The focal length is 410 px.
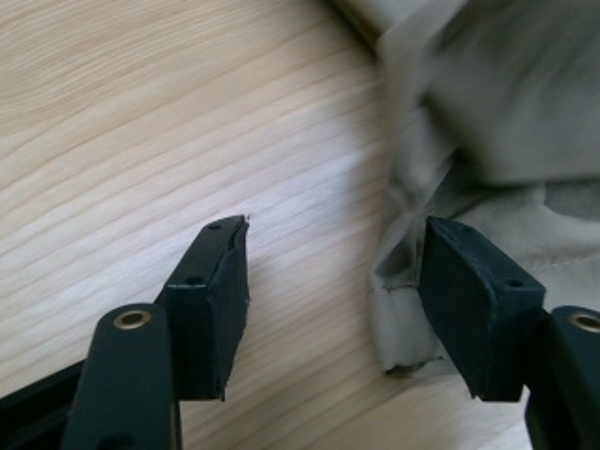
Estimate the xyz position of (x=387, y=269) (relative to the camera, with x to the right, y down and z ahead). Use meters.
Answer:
(0.021, 0.011, 0.098)

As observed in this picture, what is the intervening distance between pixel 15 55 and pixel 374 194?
0.133 meters

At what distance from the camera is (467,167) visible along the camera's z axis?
0.356ft

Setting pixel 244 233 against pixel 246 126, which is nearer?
pixel 244 233

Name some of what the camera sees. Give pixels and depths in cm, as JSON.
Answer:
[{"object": "pale wood-grain table", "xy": [89, 141], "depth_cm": 12.8}]

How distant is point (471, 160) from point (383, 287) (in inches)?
1.59

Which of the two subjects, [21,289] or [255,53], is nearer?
[21,289]

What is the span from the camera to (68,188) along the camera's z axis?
12.2 centimetres

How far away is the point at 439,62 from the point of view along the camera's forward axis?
99 millimetres

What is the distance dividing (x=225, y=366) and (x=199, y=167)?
0.224 feet

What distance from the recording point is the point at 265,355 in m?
0.105

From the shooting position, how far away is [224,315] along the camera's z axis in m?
0.075

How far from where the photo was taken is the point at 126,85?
0.137 metres

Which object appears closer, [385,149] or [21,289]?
[21,289]

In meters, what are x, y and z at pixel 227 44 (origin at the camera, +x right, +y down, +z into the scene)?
(-0.026, -0.065, 0.145)

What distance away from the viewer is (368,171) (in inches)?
4.98

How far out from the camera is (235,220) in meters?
0.094

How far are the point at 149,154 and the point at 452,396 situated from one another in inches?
4.35
